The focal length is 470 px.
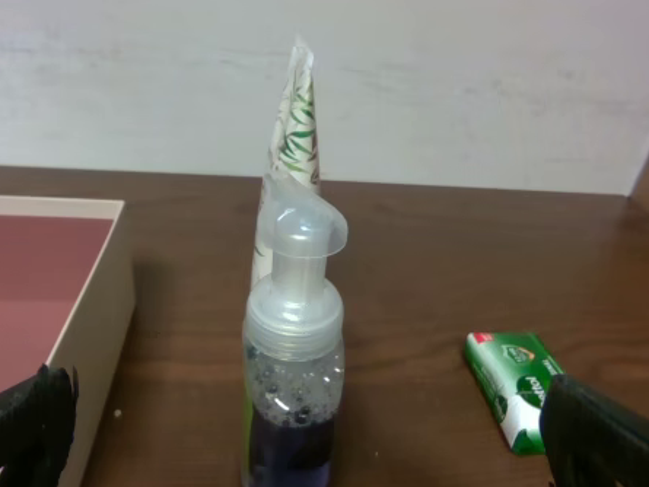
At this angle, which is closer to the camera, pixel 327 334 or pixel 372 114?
pixel 327 334

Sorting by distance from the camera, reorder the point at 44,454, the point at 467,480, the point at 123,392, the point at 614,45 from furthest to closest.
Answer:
the point at 614,45
the point at 123,392
the point at 467,480
the point at 44,454

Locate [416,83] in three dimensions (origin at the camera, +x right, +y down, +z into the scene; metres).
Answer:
(0.109, -0.191, 0.566)

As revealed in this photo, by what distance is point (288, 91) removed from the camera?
25.8 centimetres

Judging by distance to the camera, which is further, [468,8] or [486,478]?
[468,8]

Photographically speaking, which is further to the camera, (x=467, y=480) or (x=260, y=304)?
(x=467, y=480)

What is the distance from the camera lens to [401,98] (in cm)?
57.3

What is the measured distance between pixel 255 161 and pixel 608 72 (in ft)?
1.47

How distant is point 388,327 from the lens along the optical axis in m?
0.39

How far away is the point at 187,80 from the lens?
0.54m

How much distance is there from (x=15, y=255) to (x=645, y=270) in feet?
1.94

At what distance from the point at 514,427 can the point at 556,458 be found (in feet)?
0.74

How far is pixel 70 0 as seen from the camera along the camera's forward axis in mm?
477

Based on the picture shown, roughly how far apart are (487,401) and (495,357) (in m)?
0.03

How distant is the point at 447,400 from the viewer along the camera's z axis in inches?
12.94

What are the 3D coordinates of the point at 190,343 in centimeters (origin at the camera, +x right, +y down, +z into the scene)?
(-9.9, 7.4, 34.7)

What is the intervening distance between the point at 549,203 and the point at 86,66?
596 millimetres

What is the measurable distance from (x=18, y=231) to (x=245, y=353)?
22.3 cm

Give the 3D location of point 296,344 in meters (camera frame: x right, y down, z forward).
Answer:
(-0.011, 0.039, 0.185)

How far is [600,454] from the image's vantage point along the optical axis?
79 millimetres

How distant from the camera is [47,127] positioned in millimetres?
545

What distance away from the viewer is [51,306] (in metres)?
0.36

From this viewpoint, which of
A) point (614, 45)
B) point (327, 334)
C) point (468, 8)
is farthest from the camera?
point (614, 45)
